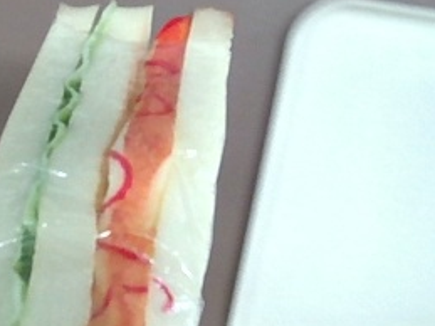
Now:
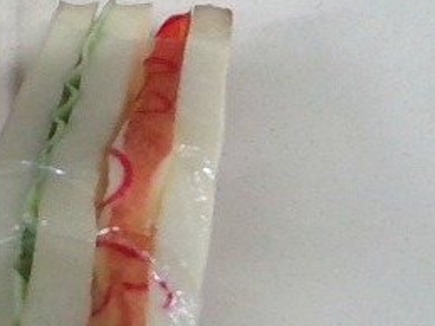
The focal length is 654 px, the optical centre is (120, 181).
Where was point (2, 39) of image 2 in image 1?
[294, 52]
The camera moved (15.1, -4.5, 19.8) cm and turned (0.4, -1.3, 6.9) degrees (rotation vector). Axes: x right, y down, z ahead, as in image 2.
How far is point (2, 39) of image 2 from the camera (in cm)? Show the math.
Same point in image 1: (294, 52)
Lens distortion: small
With the camera's turn undone = (294, 52) rotated by (-0.4, 1.3, -6.9) degrees = (293, 35)
Parallax in x = 293 - 2 = 291 px
Pixels from centre = 293 - 120 = 173 px
Depth = (focal length * move right - pixels from centre * move ahead) / parallax = (654 * 15.1 - 173 * 19.8) / 291 = (9875.4 - 3425.4) / 291 = 6450 / 291 = 22.2 cm
